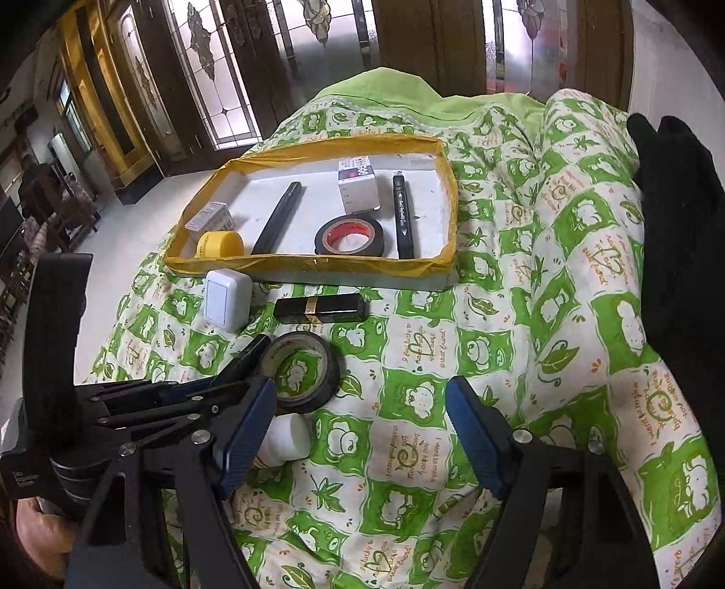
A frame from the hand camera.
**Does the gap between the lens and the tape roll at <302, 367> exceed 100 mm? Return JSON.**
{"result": true}

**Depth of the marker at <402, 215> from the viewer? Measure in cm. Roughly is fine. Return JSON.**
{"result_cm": 25}

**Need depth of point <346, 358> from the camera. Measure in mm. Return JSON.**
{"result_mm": 194}

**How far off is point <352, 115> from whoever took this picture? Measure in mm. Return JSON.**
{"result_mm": 354}

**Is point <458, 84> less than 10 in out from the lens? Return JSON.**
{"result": false}

